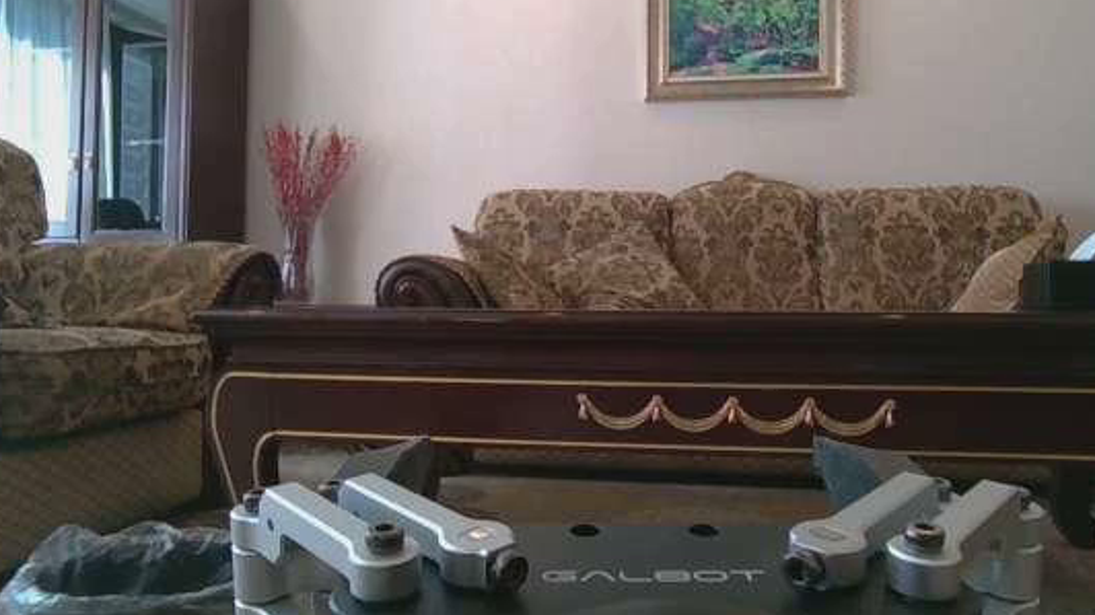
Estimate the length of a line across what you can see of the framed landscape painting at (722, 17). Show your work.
Real span ≈ 76.7 cm
Edge pixels: (649, 19), (847, 15)
Span in the image = sqrt((847 - 649)^2 + (19 - 15)^2) = 198 px
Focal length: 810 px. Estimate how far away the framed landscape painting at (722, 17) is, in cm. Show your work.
Depth = focal length * real span / span in the image = 810 * 76.7 / 198 = 313.8 cm
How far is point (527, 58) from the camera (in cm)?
331.5
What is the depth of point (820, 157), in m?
3.114
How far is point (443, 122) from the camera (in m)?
3.361
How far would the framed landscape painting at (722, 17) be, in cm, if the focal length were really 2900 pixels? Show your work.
Depth = focal length * real span / span in the image = 2900 * 76.7 / 198 = 1123.4 cm
